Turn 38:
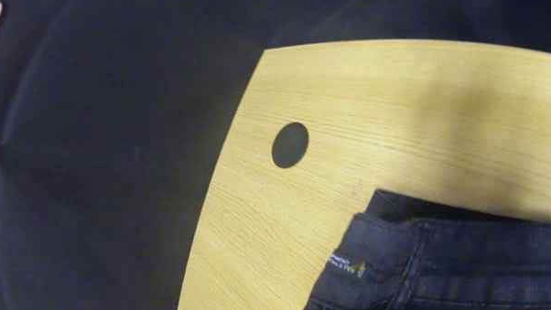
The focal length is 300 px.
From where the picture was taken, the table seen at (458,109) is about 0.210 m away.
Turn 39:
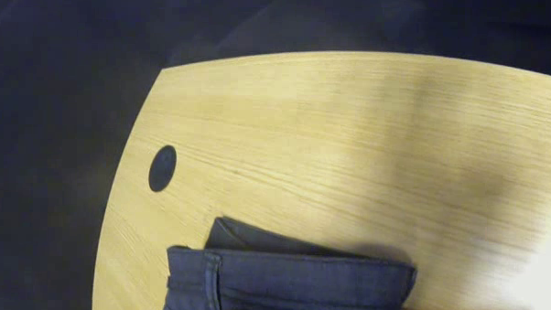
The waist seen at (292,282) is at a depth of 0.139 m.
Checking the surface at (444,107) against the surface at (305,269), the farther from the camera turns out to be the surface at (444,107).
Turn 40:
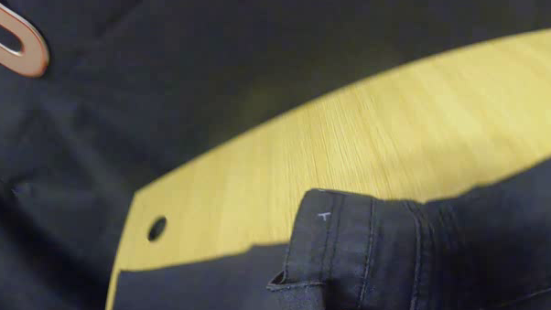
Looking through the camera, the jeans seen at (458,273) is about 0.149 m away.
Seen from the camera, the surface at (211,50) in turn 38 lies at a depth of 0.404 m.
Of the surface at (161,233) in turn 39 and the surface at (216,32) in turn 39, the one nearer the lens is the surface at (161,233) in turn 39.
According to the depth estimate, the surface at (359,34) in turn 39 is 0.622 m from the camera.
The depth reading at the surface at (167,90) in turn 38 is 0.373 m.
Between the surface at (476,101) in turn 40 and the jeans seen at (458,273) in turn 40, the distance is 0.272 m.
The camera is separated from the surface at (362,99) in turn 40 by 0.430 m.
